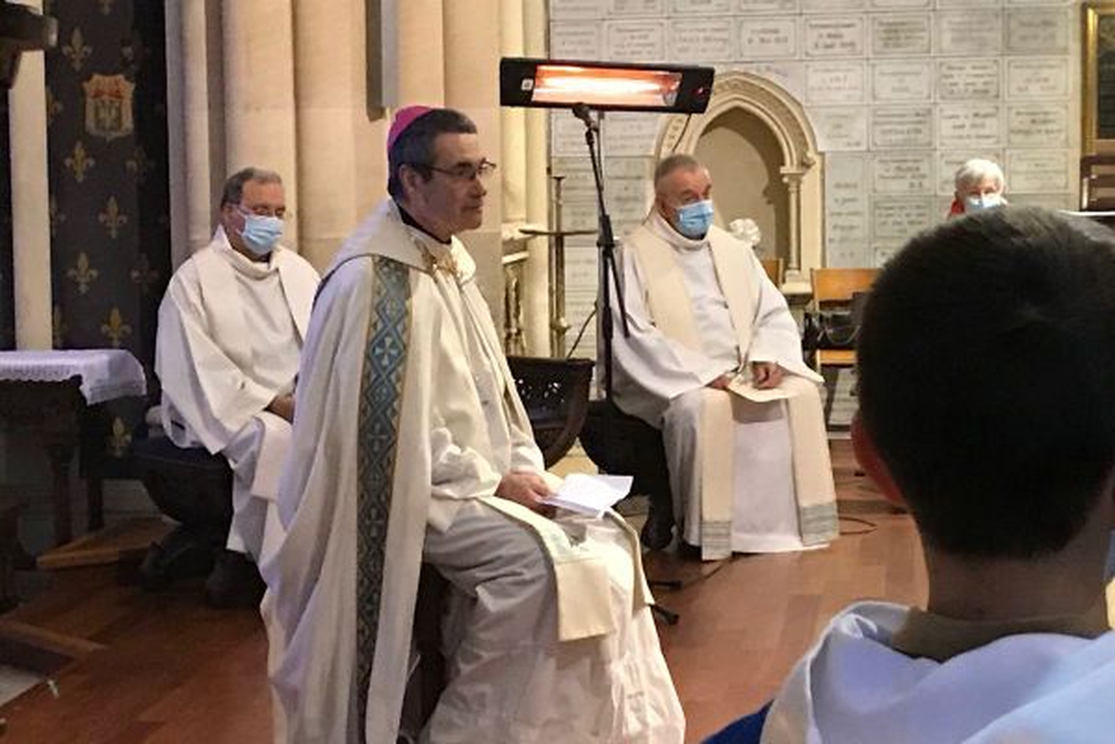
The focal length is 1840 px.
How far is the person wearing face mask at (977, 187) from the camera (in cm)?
791.8
